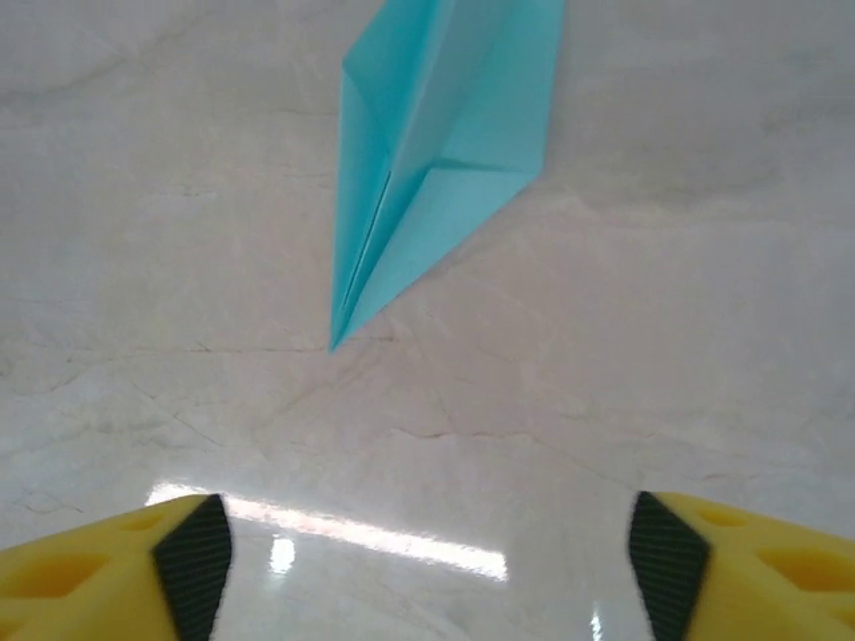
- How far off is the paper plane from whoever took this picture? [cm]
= 25.5
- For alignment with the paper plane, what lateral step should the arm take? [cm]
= 0.4 right
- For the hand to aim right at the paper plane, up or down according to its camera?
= up
